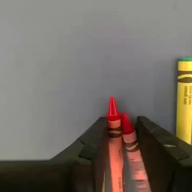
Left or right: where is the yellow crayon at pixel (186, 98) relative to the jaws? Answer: Right.
